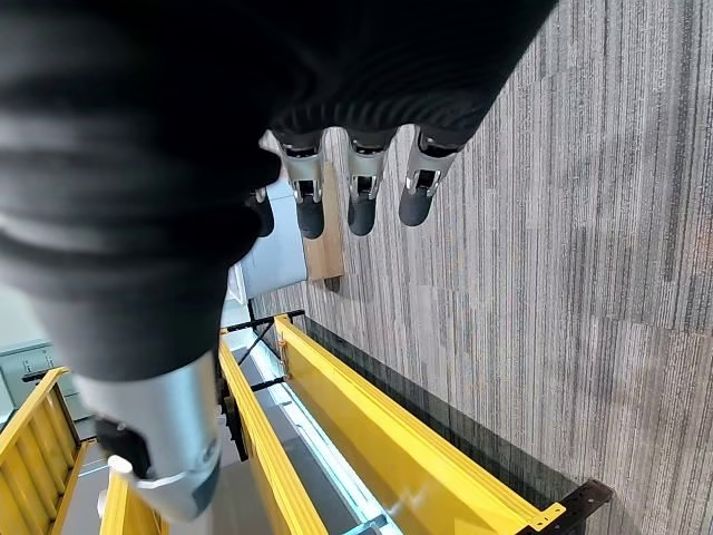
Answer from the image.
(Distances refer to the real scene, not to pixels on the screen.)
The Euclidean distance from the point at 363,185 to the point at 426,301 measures 77.6 centimeters.
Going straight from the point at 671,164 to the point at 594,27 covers 20.9 centimeters.
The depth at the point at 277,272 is 111.9 centimeters.
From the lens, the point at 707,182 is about 41.4 centimeters away.
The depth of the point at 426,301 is 90.2 centimeters.
